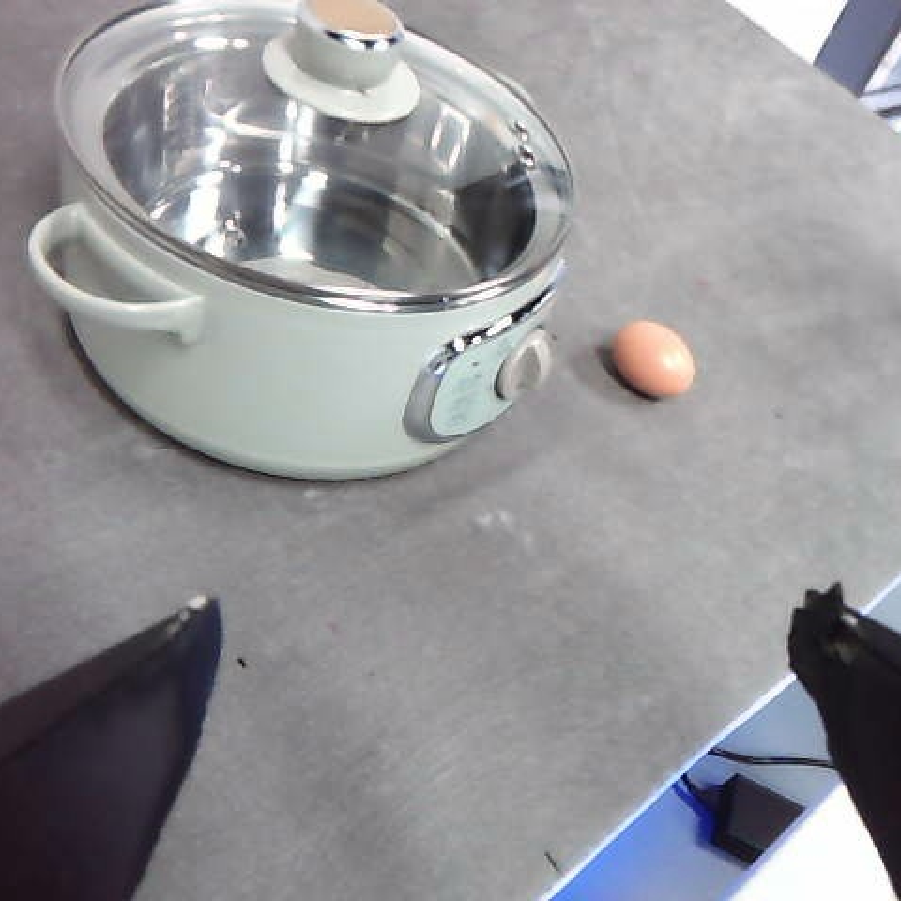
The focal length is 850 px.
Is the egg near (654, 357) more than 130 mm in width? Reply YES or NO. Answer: NO
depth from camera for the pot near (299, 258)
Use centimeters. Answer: 52.6 cm
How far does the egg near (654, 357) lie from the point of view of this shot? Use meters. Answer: 0.546 m
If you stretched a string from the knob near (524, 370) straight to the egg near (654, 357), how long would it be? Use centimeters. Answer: 15.1 cm
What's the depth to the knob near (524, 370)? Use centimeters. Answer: 42.3 cm
